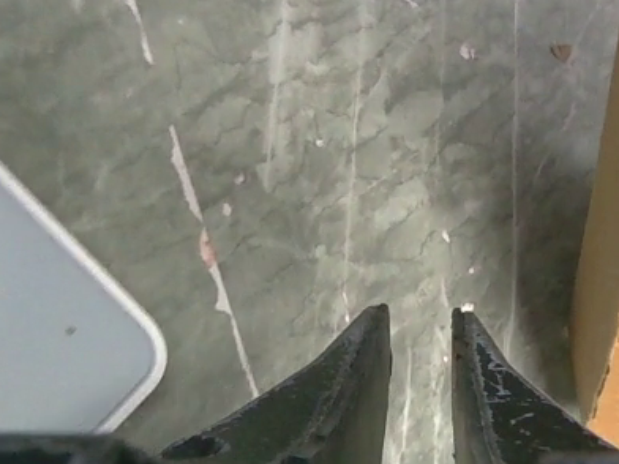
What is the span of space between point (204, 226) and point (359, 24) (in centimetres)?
8.3

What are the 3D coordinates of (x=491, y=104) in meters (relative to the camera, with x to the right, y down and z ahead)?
(0.069, -0.048, 0.250)

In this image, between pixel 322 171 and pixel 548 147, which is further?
pixel 548 147

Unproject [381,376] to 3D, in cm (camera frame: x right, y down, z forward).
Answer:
(1.5, 2.9, 13.8)

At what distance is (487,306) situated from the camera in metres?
0.24

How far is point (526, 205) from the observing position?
10.23 inches

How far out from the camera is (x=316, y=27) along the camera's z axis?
0.688 feet

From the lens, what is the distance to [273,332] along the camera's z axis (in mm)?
198

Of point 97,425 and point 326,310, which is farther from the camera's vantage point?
point 326,310

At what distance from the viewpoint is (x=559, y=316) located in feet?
0.88

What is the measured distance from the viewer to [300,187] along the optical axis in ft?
0.67

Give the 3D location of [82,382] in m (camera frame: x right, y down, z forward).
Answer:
(-0.045, 0.031, 0.150)

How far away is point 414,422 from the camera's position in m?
0.22

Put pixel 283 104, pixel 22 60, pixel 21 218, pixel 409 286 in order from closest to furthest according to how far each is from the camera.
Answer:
pixel 21 218 < pixel 22 60 < pixel 283 104 < pixel 409 286

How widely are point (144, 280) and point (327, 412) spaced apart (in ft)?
0.33

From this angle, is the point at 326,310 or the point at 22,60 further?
the point at 326,310

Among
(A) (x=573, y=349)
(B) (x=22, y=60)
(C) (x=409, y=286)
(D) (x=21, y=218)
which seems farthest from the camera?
(A) (x=573, y=349)

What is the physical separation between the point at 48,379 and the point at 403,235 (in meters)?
0.12

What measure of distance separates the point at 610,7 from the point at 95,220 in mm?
249

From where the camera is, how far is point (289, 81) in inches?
8.03

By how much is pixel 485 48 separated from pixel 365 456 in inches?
7.21

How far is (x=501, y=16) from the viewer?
0.838 ft

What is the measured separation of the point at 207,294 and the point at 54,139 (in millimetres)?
52
